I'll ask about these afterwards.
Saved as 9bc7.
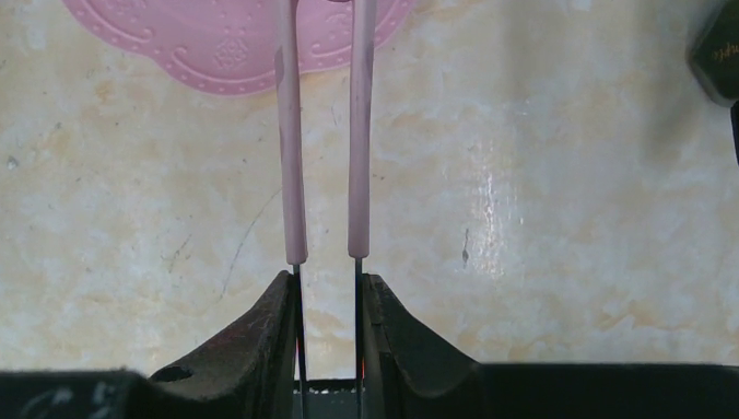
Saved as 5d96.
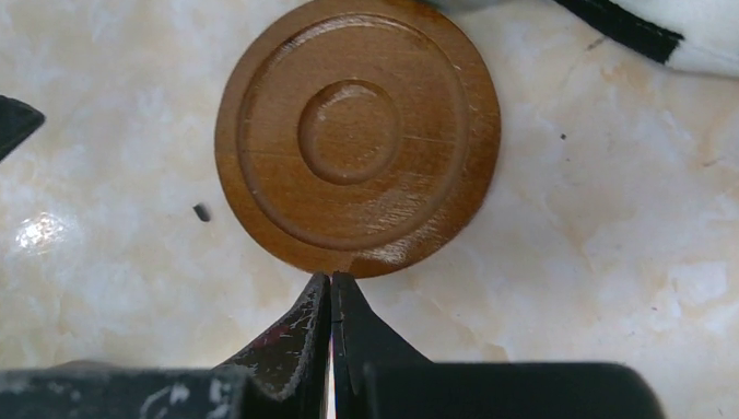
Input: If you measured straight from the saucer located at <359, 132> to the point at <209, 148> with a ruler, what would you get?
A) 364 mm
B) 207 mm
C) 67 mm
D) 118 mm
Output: C) 67 mm
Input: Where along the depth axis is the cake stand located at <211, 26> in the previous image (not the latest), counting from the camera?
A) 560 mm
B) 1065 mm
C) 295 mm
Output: C) 295 mm
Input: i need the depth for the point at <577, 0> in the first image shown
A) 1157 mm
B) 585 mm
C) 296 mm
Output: C) 296 mm
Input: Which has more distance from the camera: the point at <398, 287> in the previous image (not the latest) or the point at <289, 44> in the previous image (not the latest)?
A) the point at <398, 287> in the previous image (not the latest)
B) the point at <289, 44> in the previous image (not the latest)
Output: A) the point at <398, 287> in the previous image (not the latest)
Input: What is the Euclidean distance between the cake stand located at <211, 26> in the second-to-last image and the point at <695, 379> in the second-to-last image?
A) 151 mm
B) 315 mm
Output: B) 315 mm
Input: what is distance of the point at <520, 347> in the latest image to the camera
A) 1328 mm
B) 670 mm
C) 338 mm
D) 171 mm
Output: D) 171 mm
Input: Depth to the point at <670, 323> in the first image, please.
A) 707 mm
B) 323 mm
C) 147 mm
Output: B) 323 mm
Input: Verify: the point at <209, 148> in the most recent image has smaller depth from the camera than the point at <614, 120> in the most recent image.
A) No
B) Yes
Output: A) No
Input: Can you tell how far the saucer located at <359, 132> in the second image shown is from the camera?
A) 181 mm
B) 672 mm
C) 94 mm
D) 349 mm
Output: A) 181 mm
